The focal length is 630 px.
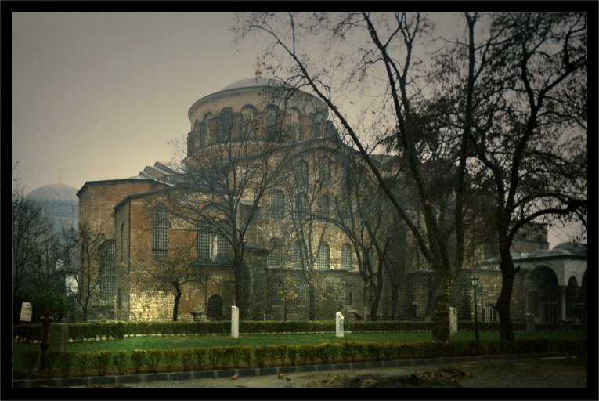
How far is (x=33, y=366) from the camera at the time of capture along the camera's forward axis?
378 inches

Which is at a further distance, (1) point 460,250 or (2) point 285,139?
(2) point 285,139

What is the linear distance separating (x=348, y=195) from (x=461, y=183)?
3909 mm

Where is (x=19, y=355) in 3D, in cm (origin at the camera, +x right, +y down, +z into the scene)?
(-425, 236, 961)

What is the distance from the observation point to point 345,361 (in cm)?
1105

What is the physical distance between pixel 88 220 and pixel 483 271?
10276 mm

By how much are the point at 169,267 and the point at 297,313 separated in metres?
3.20

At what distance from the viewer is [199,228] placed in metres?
15.8

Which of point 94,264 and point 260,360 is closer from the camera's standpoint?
point 260,360

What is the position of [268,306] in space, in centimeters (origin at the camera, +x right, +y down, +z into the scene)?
(-76, 259, 1547)

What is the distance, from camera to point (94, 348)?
1075cm

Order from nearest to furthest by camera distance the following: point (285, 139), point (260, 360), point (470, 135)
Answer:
point (260, 360) < point (470, 135) < point (285, 139)

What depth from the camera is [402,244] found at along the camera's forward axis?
17125mm

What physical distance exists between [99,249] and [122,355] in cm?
532

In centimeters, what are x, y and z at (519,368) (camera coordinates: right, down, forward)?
(383, 292, 1103)

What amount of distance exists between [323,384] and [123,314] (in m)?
5.88

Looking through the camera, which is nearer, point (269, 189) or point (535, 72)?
point (535, 72)

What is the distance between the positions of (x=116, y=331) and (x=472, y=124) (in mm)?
8095

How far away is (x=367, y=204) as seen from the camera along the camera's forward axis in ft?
54.7

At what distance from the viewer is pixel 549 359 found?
11.7 metres

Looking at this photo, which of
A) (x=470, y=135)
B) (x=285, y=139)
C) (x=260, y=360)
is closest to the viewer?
(x=260, y=360)

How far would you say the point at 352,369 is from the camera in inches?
428

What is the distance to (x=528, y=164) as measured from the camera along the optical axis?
12492 millimetres
